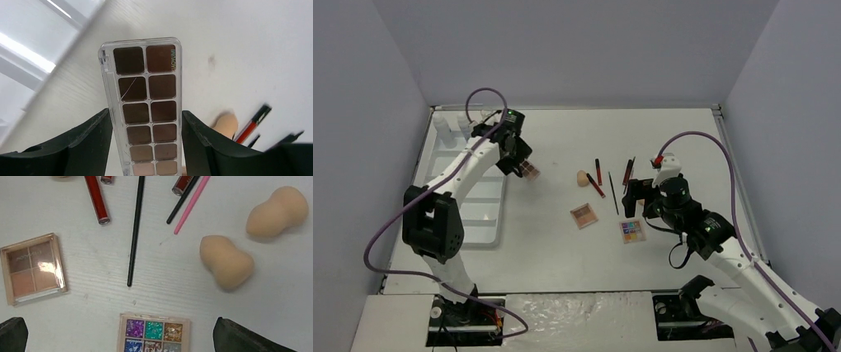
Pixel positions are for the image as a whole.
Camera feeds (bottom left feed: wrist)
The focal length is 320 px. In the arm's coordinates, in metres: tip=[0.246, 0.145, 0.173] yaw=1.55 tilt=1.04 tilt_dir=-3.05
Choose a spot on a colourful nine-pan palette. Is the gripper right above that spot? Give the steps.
Colourful nine-pan palette: pixel (153, 351)
Going straight down, the gripper lands at: (151, 330)
Gap right in the image ≈ 0.001 m
Gap up in the image ≈ -0.021 m
Image right, in the arm's axes = (cos(yaw), sin(yaw)) = (cos(1.55), sin(1.55)) = (0.021, 1.000)
Image up, in the arm's axes = (-sin(yaw), cos(yaw)) = (-1.000, 0.021)
Move = gap right · image right + gap up · image up = 0.001 · (0.021, 1.000) + (-0.021) · (-1.000, 0.021) = (0.021, 0.001) m
Target = tip + move = (0.246, 0.145) + (0.021, 0.001) = (0.267, 0.146) m
Length of the move = √(0.021² + 0.001²) = 0.021 m
Lined up (within 0.02 m)? 0.021 ≥ 0.02, so no
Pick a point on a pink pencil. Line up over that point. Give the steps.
Pink pencil: pixel (200, 187)
Going straight down, the gripper lands at: (151, 330)
Gap right in the image ≈ 0.055 m
Gap up in the image ≈ 0.147 m
Image right, in the arm's axes = (cos(yaw), sin(yaw)) = (cos(1.55), sin(1.55)) = (0.021, 1.000)
Image up, in the arm's axes = (-sin(yaw), cos(yaw)) = (-1.000, 0.021)
Move = gap right · image right + gap up · image up = 0.055 · (0.021, 1.000) + 0.147 · (-1.000, 0.021) = (-0.146, 0.058) m
Target = tip + move = (0.246, 0.145) + (-0.146, 0.058) = (0.100, 0.203) m
Length of the move = √((-0.146)² + 0.058²) = 0.157 m
Lined up to begin with (within 0.02 m)? 0.157 ≥ 0.02, so no
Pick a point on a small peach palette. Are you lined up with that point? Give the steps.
Small peach palette: pixel (33, 266)
Going straight down, the gripper lands at: (151, 330)
Gap right in the image ≈ -0.128 m
Gap up in the image ≈ 0.069 m
Image right, in the arm's axes = (cos(yaw), sin(yaw)) = (cos(1.55), sin(1.55)) = (0.021, 1.000)
Image up, in the arm's axes = (-sin(yaw), cos(yaw)) = (-1.000, 0.021)
Move = gap right · image right + gap up · image up = -0.128 · (0.021, 1.000) + 0.069 · (-1.000, 0.021) = (-0.072, -0.127) m
Target = tip + move = (0.246, 0.145) + (-0.072, -0.127) = (0.174, 0.018) m
Length of the move = √((-0.072)² + (-0.127)²) = 0.146 m
Lined up (within 0.02 m)? 0.146 ≥ 0.02, so no
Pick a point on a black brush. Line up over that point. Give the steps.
Black brush: pixel (137, 213)
Going straight down, the gripper lands at: (151, 330)
Gap right in the image ≈ -0.013 m
Gap up in the image ≈ 0.123 m
Image right, in the arm's axes = (cos(yaw), sin(yaw)) = (cos(1.55), sin(1.55)) = (0.021, 1.000)
Image up, in the arm's axes = (-sin(yaw), cos(yaw)) = (-1.000, 0.021)
Move = gap right · image right + gap up · image up = -0.013 · (0.021, 1.000) + 0.123 · (-1.000, 0.021) = (-0.123, -0.010) m
Target = tip + move = (0.246, 0.145) + (-0.123, -0.010) = (0.123, 0.135) m
Length of the move = √((-0.123)² + (-0.010)²) = 0.123 m
Lined up to begin with (within 0.02 m)? 0.123 ≥ 0.02, so no
